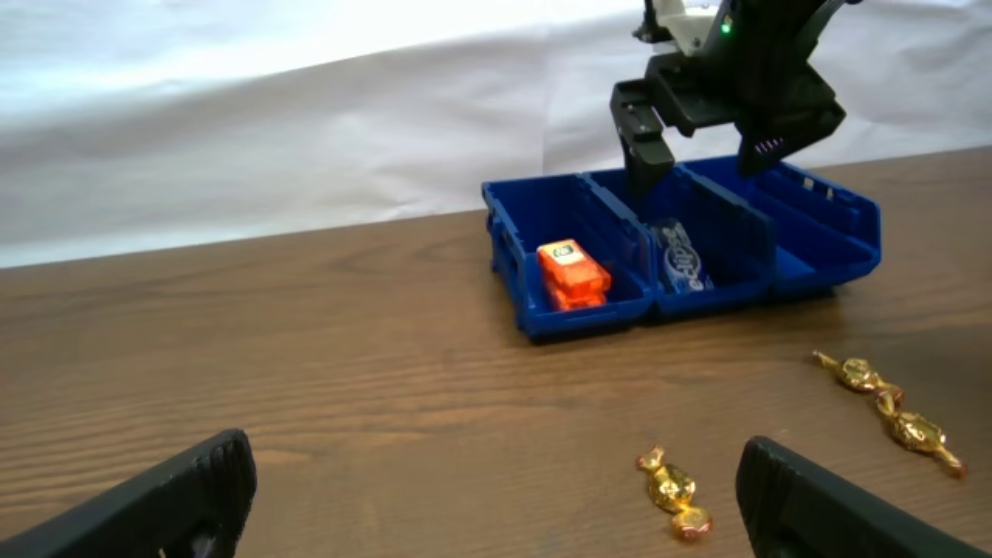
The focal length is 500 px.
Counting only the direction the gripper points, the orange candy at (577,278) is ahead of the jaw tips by 28.9 cm.
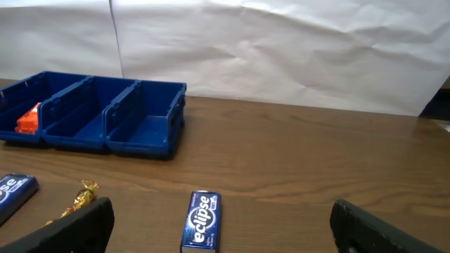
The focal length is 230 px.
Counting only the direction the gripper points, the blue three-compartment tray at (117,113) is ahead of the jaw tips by 26.5 cm.
